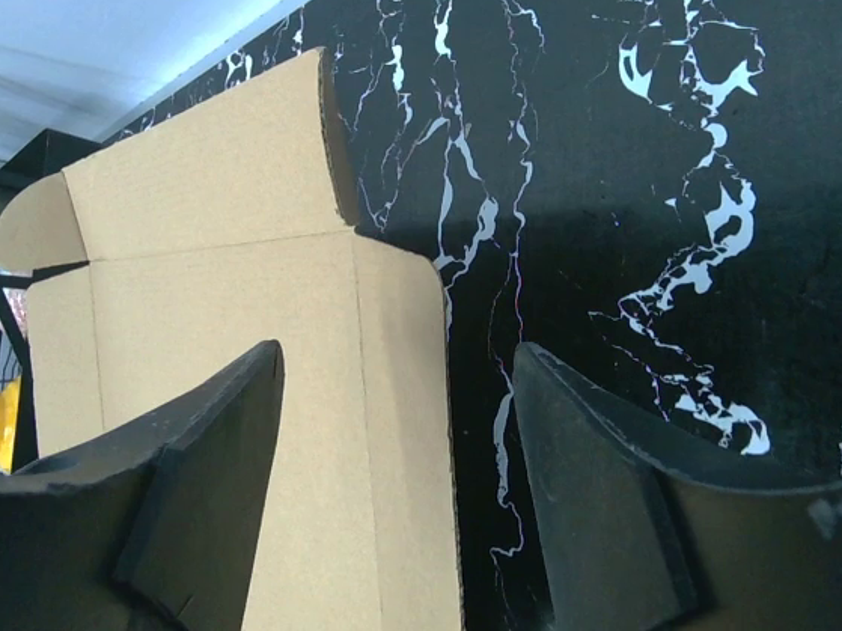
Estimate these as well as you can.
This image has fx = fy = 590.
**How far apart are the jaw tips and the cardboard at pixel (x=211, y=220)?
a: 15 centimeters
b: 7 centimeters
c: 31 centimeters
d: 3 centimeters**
a

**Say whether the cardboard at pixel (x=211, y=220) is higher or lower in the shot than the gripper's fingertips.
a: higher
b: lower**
a

